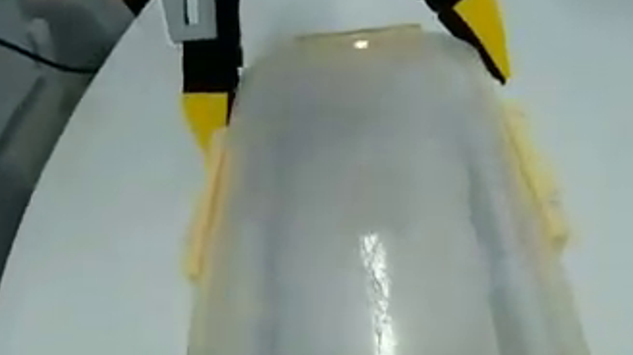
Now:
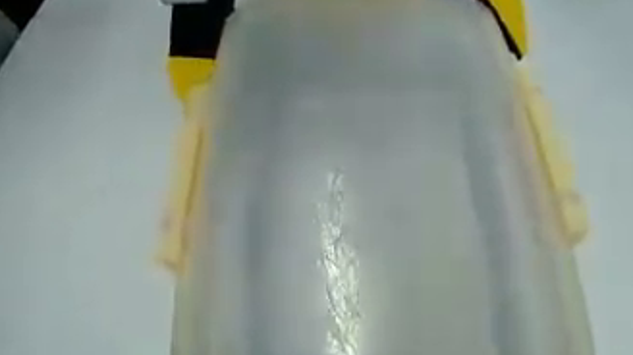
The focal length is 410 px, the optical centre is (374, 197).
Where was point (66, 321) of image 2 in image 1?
hidden
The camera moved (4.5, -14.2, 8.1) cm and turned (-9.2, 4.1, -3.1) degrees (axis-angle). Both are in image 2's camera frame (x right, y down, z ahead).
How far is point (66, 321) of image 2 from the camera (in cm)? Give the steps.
Match in image 1: hidden, so can't triangulate
Depth ≈ 15.3 cm
